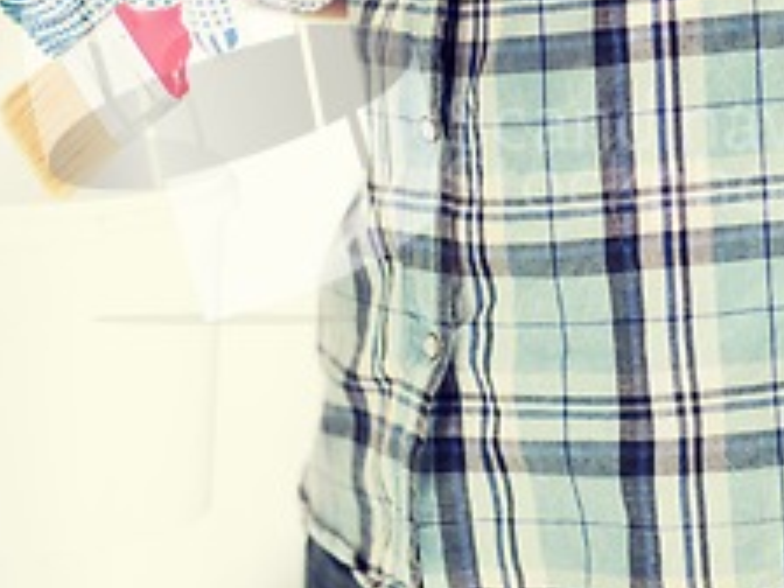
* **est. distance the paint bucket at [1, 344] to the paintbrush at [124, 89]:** 0.5 feet
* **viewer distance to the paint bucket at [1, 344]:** 4.7 feet
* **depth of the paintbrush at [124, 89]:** 4.8 feet
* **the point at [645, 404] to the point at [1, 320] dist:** 1.1 feet
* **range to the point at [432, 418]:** 4.6 feet
